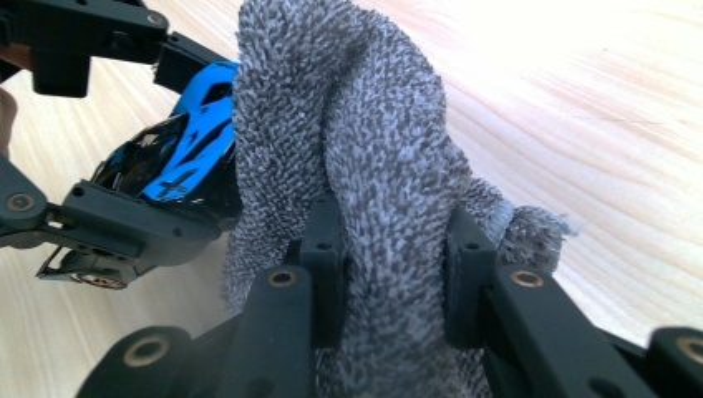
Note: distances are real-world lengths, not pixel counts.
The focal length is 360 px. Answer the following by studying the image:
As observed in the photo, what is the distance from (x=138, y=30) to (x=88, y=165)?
21.8 centimetres

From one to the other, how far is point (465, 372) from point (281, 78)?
0.087 m

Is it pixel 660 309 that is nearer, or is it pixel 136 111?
pixel 660 309

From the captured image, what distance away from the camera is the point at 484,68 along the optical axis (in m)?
0.251

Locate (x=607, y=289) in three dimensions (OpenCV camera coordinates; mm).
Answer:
(123, 43, 171)

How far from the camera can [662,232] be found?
177 millimetres

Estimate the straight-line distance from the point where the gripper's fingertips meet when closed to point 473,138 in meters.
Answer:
0.140

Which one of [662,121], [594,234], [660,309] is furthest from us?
[662,121]

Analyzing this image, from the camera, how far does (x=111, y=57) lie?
0.142 meters

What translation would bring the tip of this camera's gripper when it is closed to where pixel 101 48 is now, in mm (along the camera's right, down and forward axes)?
(-104, -64, 25)

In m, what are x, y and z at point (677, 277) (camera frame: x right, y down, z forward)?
(0.152, 0.037, 0.167)

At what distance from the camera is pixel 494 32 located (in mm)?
265

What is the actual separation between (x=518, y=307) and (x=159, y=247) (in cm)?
9.3

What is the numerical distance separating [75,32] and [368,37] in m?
0.114

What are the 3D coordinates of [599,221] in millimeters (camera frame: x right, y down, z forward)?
(129, 12, 186)

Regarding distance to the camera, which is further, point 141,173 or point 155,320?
point 155,320

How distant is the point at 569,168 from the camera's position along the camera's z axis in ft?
0.667

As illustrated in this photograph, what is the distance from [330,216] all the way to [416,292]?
2.6cm

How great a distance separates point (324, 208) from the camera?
9.0 centimetres

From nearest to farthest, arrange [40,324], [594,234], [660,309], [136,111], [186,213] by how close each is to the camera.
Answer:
[186,213], [660,309], [594,234], [40,324], [136,111]

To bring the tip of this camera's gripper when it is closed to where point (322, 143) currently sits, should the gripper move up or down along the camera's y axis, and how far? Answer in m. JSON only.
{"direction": "up", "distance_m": 0.021}

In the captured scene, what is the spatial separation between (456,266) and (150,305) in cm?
21.4

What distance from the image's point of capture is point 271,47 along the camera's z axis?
8.4 centimetres

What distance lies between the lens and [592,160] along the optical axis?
202 mm

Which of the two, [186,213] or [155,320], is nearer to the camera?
[186,213]

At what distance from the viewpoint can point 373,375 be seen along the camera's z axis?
80mm

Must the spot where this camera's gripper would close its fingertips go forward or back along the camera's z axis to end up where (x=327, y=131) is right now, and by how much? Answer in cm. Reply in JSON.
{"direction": "back", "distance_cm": 2.1}
